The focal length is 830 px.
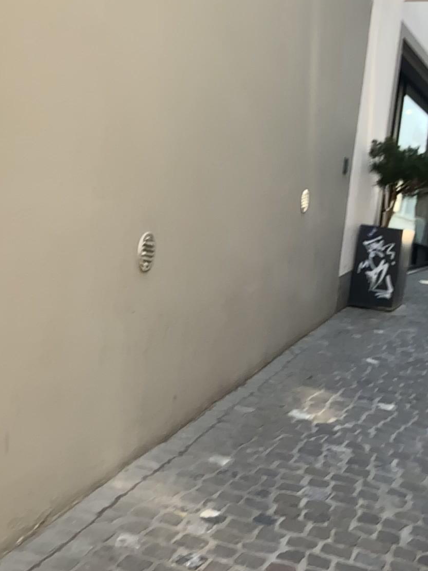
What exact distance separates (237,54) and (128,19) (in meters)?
1.25

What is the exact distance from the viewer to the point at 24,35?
2.26 meters

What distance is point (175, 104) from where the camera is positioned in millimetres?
3299

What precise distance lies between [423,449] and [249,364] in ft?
4.27

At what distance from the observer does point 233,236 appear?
4.25 m

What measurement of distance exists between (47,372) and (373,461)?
161cm

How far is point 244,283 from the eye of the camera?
4.55 metres

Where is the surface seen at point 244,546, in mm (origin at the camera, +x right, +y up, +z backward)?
(100, -841, -2648)

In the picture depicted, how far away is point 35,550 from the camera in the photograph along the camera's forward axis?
2.49m

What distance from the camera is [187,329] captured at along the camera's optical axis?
148 inches

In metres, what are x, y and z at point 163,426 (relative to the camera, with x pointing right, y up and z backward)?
(-0.22, -0.62, -3.61)

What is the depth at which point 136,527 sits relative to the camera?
2.71 m

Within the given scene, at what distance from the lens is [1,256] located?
7.46ft

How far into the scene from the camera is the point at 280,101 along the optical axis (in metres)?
4.85

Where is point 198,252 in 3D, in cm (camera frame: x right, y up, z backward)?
(-7, 15, -377)
